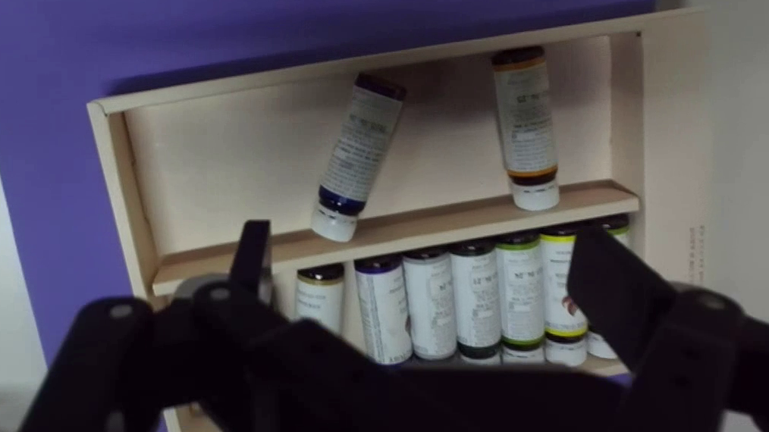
the bottle at (x=375, y=102) length (mm): 80
width of the bottle at (x=375, y=102) (mm): 23
